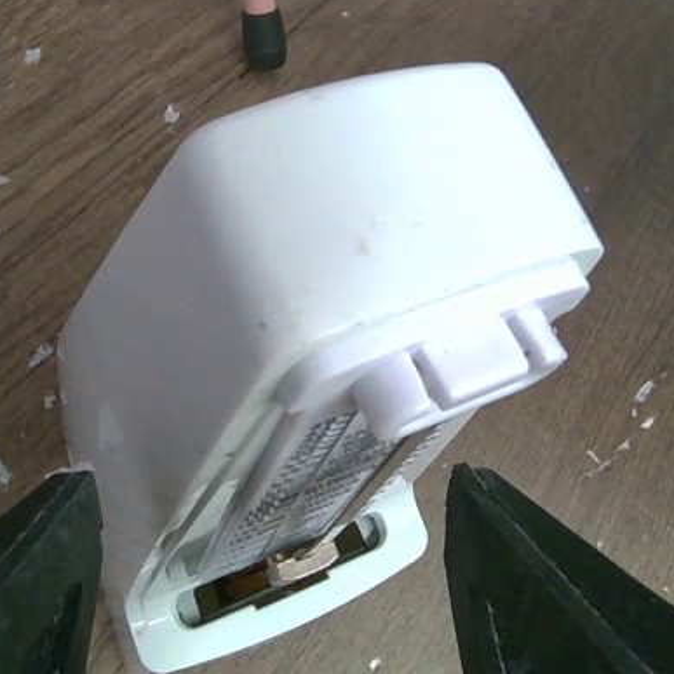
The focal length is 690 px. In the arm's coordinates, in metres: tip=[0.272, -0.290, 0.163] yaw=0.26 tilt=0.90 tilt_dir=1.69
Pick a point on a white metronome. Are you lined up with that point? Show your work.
White metronome: at (345, 269)
Going straight down, the gripper lands at: (274, 510)
Offset right in the image ≈ -0.001 m
Offset up in the image ≈ 0.016 m
Image right, in the arm's axes = (cos(yaw), sin(yaw)) = (cos(0.26), sin(0.26)) = (0.966, 0.257)
Image up, in the arm's axes = (-sin(yaw), cos(yaw)) = (-0.257, 0.966)
Move = offset right × image right + offset up × image up = -0.001 × (0.966, 0.257) + 0.016 × (-0.257, 0.966) = (-0.005, 0.015) m
New position = tip + move = (0.272, -0.290) + (-0.005, 0.015) = (0.267, -0.275) m
Length of the move = √((-0.005)² + 0.015²) = 0.016 m
Lined up (within 0.02 m)? 0.016 < 0.02, so yes
